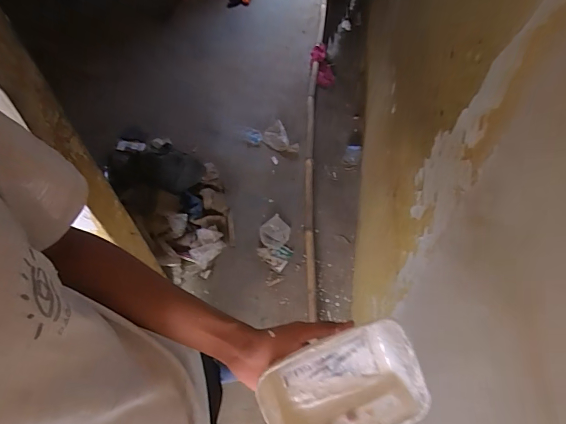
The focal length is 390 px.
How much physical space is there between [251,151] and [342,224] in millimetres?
597

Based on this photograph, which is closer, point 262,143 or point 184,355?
point 184,355

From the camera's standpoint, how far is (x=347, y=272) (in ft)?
5.315

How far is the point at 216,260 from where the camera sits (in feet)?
5.255

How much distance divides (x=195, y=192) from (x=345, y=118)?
2.803ft

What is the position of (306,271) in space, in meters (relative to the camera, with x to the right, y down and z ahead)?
(0.096, 0.249, 1.625)

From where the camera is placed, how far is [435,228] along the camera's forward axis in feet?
2.329

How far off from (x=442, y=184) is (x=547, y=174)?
0.886ft

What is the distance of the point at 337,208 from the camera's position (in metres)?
1.751

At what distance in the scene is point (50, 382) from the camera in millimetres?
256

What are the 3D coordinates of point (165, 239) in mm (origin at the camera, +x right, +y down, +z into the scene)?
(-483, 114, 1586)

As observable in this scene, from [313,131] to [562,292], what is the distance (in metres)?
1.523

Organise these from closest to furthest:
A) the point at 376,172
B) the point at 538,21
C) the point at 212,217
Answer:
1. the point at 538,21
2. the point at 376,172
3. the point at 212,217

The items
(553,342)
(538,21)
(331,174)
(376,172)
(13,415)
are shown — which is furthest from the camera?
(331,174)

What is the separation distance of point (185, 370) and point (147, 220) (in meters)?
1.188

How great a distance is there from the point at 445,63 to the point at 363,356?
59.5 centimetres

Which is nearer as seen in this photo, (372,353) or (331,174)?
(372,353)

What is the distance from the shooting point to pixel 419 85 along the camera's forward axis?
3.043ft

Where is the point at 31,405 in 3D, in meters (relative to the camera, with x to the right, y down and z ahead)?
(-0.160, 0.123, 0.238)

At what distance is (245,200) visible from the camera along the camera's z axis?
6.228 ft

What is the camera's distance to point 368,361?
468mm

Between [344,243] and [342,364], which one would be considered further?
[344,243]

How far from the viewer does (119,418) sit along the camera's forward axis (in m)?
0.333
